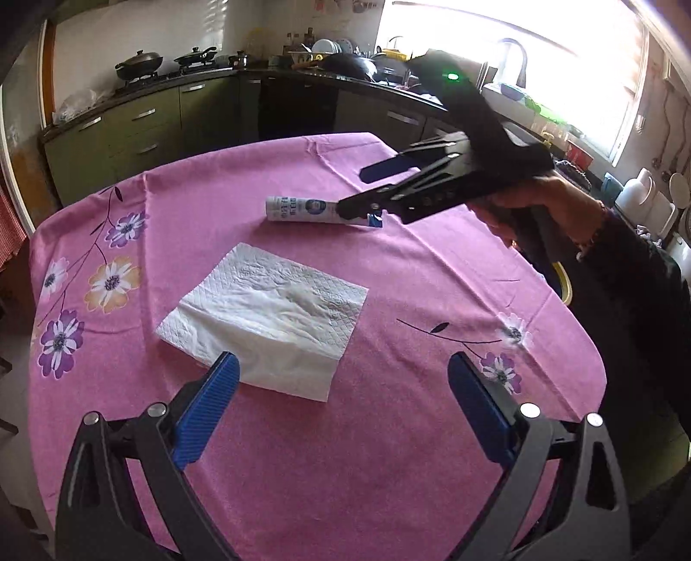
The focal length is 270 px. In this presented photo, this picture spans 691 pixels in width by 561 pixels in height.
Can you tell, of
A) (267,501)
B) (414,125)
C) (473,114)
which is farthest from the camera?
(414,125)

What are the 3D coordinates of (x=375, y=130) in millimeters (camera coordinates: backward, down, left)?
(-855, -560, -118)

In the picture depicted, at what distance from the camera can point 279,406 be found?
0.495 feet

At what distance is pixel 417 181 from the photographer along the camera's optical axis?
191 mm

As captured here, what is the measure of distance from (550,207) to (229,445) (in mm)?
272

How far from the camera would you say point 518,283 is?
26.6 centimetres

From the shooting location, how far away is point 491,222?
193 mm

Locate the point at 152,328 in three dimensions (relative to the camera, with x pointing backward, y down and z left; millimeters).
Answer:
(-167, 35, 148)

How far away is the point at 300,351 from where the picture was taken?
0.159 metres

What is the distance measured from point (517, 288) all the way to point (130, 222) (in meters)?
0.467

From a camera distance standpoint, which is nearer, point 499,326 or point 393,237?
point 499,326

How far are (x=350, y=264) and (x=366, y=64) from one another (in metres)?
1.152

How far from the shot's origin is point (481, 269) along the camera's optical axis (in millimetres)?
270

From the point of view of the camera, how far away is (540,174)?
144 mm

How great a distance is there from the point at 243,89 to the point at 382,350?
5.663 feet

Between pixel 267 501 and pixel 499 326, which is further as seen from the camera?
pixel 499 326

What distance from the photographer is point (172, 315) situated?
0.165 meters

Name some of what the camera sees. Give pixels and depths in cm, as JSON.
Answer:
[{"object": "flat white embossed paper towel", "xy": [268, 319], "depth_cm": 18.6}]
